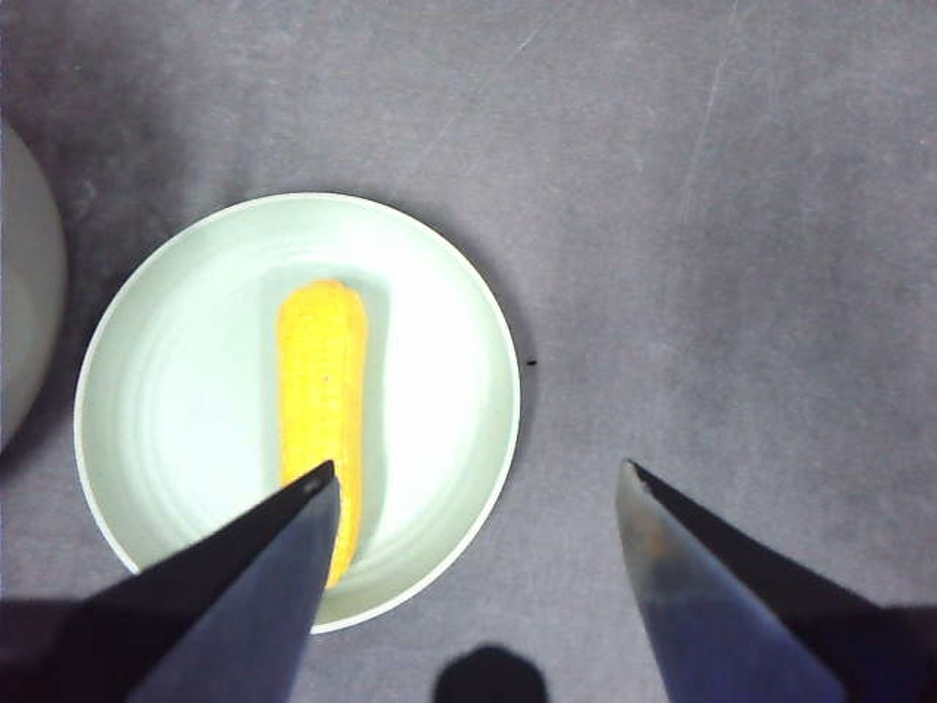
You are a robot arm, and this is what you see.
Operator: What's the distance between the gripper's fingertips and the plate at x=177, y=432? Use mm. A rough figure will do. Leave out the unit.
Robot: 238
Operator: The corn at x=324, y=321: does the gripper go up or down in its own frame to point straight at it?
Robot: down
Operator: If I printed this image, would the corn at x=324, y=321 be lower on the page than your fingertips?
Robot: No.
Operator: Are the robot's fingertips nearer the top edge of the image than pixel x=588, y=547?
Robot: Yes.
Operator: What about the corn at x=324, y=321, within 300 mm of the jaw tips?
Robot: Yes.
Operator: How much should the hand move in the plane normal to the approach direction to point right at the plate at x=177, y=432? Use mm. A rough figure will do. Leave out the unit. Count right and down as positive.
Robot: [-146, 81]
